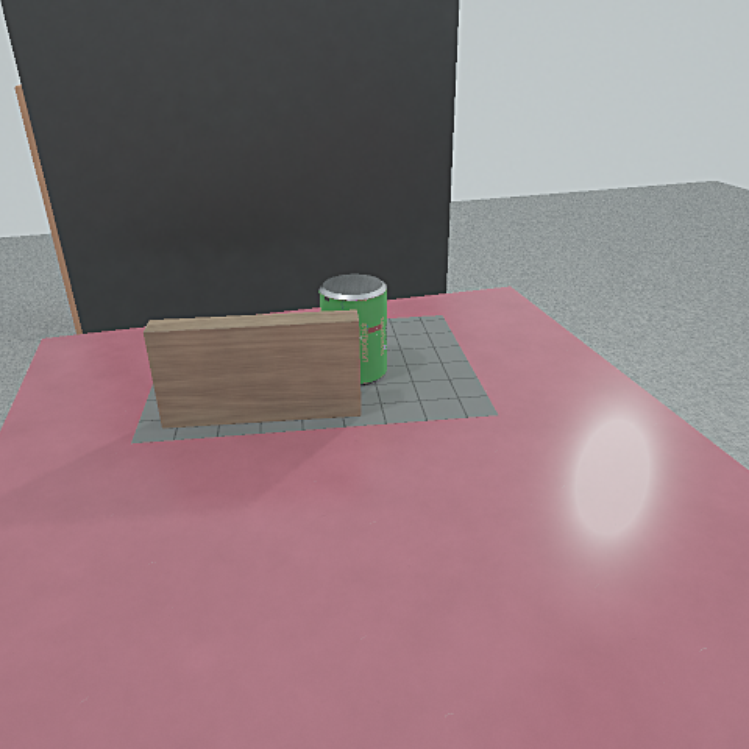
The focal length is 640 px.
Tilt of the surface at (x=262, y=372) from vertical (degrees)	0°
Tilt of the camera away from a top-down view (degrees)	62°
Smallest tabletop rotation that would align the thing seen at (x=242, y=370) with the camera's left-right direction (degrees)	6°
